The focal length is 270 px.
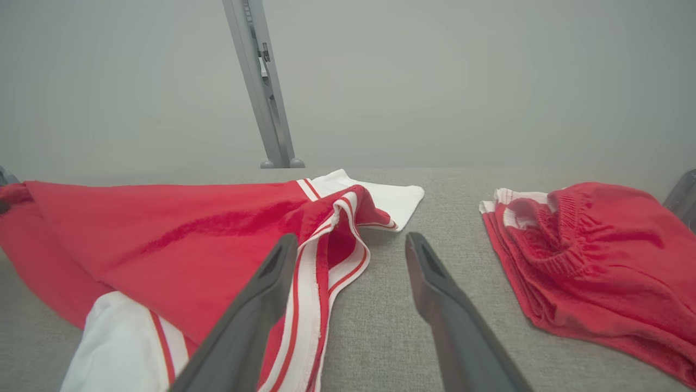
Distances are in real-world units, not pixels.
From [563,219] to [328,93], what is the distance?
0.511 m

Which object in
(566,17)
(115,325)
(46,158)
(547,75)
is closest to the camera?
(115,325)

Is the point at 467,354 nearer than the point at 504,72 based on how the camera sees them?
Yes

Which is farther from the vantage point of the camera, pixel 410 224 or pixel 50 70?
pixel 50 70

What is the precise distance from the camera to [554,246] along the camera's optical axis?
0.672ft

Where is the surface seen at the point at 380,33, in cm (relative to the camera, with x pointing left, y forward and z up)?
(-6.6, 51.8, 31.4)

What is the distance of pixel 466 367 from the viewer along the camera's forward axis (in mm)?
61

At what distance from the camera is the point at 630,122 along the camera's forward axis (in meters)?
0.531

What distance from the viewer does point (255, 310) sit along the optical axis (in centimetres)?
7.1

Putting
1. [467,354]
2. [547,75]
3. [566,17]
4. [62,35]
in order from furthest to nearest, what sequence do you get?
[62,35] > [547,75] > [566,17] > [467,354]

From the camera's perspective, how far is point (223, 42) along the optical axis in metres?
0.557

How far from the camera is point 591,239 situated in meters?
0.202

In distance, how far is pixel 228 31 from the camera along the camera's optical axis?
1.785ft

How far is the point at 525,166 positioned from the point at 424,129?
0.833 ft

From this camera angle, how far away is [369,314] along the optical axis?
0.615 ft

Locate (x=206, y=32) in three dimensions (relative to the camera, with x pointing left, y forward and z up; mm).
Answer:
(288, 549, 338)

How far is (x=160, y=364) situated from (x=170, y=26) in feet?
2.152

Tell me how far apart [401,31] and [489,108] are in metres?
0.241

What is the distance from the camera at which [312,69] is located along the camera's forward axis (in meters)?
0.578

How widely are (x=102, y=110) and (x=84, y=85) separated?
0.224 ft

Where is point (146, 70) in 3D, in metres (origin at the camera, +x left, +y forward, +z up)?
(0.463, 0.612, 0.291)

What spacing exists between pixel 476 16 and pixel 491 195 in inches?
14.61
